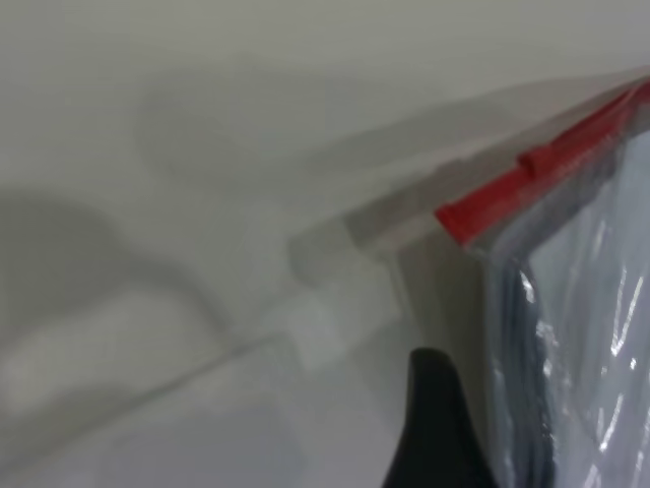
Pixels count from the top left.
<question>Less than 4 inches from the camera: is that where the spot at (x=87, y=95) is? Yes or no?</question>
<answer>no</answer>
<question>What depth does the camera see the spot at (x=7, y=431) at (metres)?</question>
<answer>0.119 metres</answer>
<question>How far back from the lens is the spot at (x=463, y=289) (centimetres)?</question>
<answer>19.4 centimetres</answer>
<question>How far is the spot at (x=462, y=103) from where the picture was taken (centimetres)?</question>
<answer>20.0 centimetres</answer>
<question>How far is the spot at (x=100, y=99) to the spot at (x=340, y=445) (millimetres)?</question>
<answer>102 millimetres</answer>
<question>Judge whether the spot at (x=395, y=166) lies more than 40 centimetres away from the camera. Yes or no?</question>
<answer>no</answer>
